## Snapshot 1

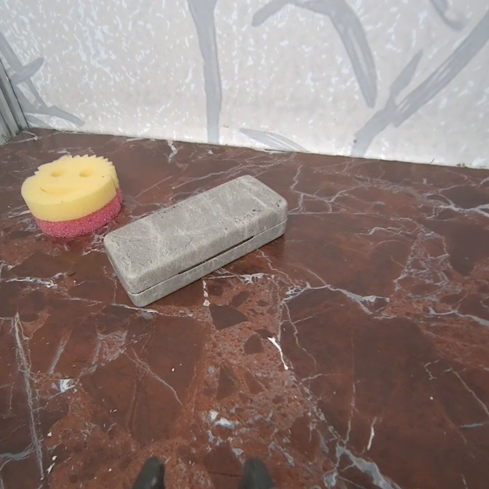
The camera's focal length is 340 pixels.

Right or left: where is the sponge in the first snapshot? left
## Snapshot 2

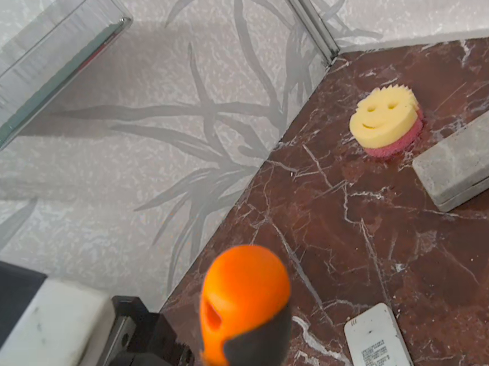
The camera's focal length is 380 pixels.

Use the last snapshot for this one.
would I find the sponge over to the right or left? right
